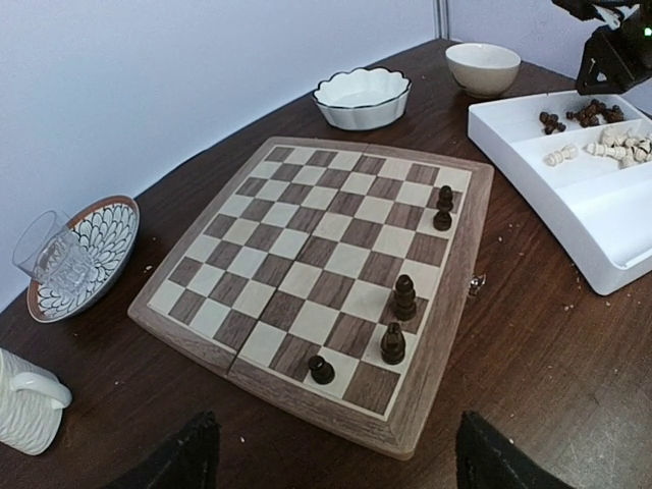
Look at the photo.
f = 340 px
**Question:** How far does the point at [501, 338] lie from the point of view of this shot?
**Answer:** Approximately 9.4 inches.

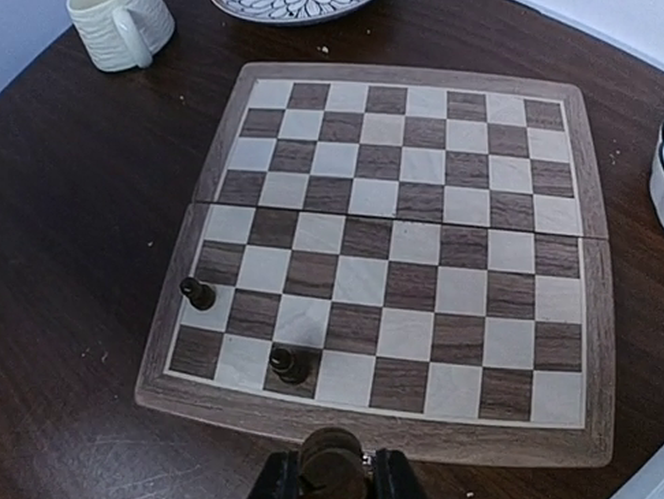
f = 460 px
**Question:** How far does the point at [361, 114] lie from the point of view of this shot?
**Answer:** Approximately 13.2 inches.

